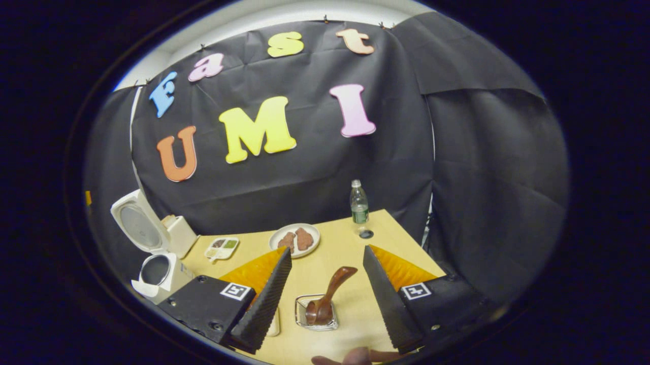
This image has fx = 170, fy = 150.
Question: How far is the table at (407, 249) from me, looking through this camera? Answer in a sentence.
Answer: The camera is 429 mm from the table at (407, 249).

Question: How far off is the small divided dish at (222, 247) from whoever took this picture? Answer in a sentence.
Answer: That's 559 mm.

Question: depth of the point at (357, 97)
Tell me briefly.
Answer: Approximately 688 mm.

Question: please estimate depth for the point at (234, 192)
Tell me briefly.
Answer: 715 mm, roughly.

